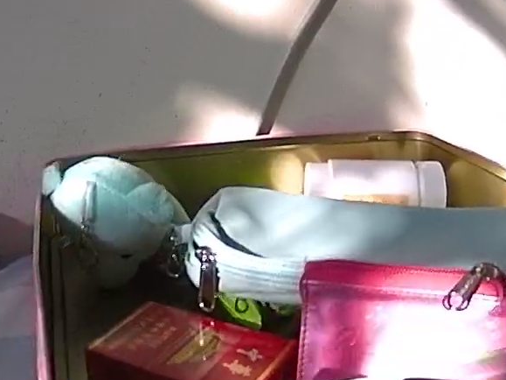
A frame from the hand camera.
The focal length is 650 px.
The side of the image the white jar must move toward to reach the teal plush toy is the left.
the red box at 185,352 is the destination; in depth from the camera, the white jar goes closer
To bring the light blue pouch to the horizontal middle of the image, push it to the left.
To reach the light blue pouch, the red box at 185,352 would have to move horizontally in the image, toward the right.
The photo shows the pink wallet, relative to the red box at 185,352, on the right.
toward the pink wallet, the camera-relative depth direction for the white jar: closer
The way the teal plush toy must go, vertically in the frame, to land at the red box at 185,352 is down.
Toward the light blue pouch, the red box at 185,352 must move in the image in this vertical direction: up.
